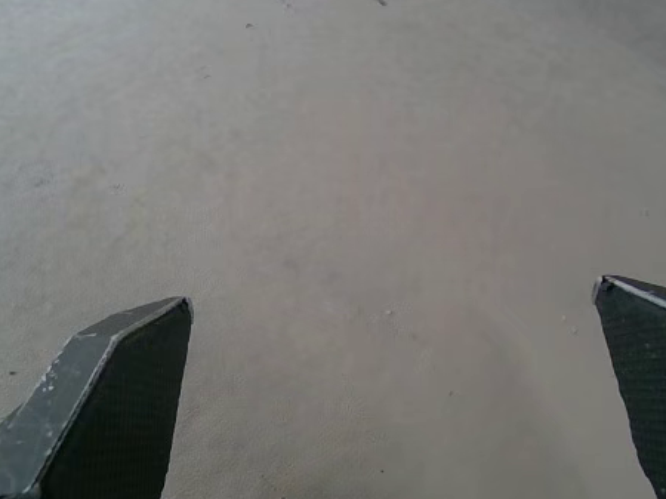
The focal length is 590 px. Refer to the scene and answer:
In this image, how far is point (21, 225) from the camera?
0.13 metres

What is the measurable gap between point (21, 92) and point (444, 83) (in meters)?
0.13

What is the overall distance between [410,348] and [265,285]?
36mm

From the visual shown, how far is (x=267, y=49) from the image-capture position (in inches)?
7.38

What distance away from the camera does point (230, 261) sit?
0.450ft

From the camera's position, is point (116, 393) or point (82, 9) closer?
point (116, 393)

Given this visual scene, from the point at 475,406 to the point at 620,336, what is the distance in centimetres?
4.2

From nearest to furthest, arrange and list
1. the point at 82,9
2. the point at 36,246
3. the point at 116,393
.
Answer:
the point at 116,393, the point at 36,246, the point at 82,9

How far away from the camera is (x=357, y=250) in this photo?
14.6 cm

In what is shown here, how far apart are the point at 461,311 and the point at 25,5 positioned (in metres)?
0.15

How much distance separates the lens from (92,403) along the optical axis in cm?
6.5

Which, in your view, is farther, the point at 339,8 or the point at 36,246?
the point at 339,8

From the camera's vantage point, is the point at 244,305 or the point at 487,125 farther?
the point at 487,125

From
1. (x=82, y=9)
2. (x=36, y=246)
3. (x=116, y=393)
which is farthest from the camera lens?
(x=82, y=9)

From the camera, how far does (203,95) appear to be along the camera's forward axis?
0.17 metres

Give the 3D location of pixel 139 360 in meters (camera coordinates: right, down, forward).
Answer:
(-0.026, 0.015, 0.079)

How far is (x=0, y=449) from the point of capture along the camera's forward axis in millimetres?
59

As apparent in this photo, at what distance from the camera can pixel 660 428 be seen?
0.261ft

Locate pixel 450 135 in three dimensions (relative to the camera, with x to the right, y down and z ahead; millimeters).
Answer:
(36, -35, 180)

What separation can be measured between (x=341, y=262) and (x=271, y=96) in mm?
61

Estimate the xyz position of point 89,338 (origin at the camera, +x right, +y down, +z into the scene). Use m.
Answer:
(-0.031, 0.011, 0.074)

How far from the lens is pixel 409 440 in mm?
117

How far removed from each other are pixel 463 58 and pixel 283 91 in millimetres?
68
